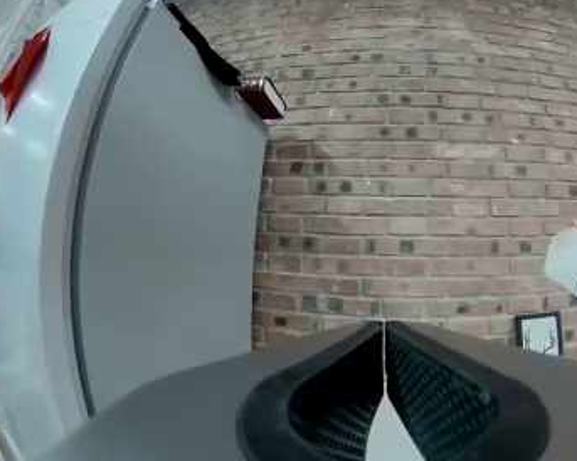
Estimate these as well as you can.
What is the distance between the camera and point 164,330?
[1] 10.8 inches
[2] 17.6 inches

2

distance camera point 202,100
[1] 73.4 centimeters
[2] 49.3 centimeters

2

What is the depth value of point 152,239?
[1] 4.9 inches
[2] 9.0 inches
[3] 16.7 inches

3

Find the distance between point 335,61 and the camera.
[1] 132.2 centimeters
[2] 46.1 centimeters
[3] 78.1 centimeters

3

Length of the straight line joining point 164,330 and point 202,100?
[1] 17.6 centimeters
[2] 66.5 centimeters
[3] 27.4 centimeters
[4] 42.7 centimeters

4

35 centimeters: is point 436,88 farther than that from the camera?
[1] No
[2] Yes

2

